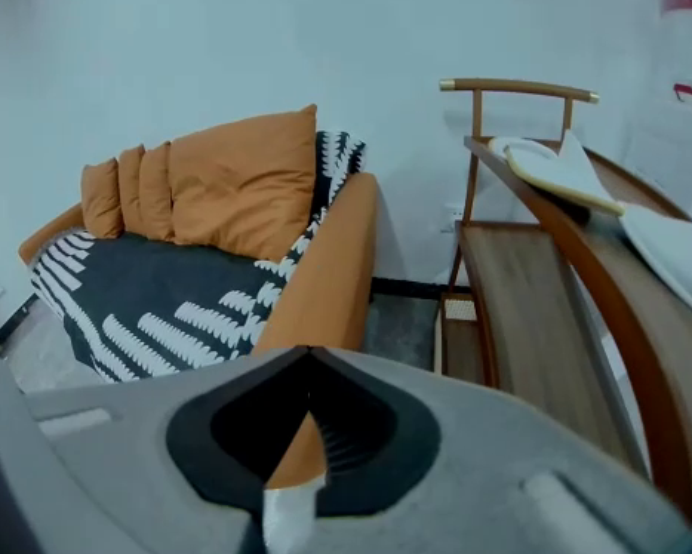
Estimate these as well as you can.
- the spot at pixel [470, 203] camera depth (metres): 0.523
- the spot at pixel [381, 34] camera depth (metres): 0.345
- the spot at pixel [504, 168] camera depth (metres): 0.251
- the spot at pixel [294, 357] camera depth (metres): 0.100
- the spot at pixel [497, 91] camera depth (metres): 0.334
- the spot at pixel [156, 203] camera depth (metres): 0.574
